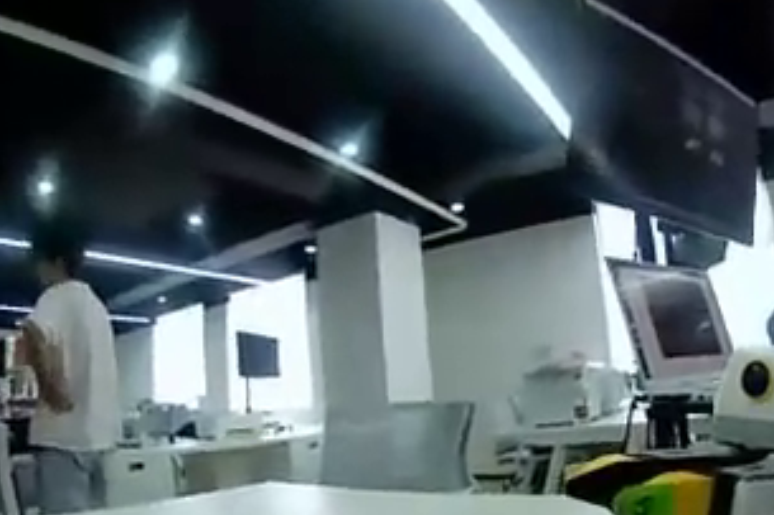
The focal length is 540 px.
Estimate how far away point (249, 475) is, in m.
2.811
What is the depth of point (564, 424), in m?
2.328
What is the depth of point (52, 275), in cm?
154.5
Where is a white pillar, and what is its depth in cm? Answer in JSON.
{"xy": [369, 260], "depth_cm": 440.6}
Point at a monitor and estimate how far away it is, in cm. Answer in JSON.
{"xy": [668, 303], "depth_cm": 90.8}
